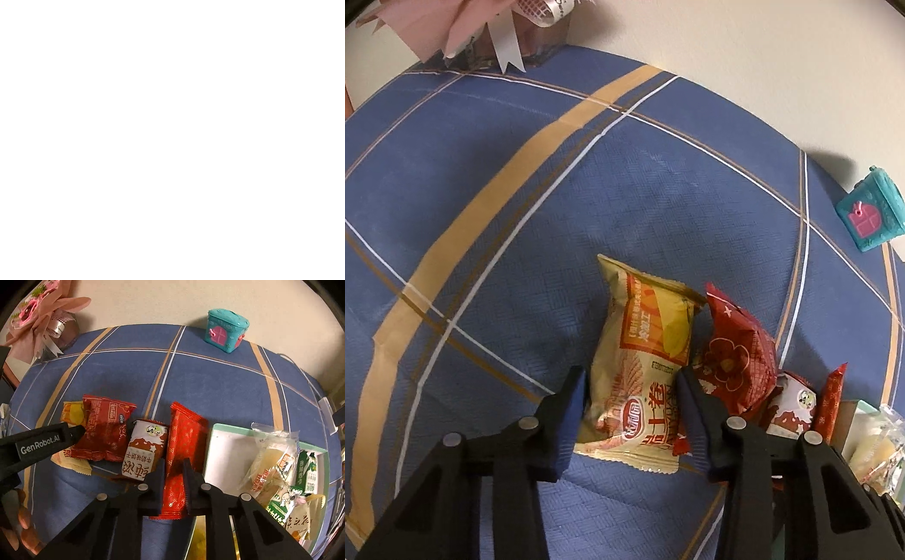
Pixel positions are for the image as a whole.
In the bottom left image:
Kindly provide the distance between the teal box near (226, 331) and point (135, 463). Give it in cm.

27.8

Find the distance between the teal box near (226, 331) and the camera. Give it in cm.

19.2

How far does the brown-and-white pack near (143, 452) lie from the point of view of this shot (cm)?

13.0

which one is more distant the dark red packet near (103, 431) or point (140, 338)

point (140, 338)

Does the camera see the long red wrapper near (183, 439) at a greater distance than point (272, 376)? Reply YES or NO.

NO

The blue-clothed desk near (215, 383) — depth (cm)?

19.5

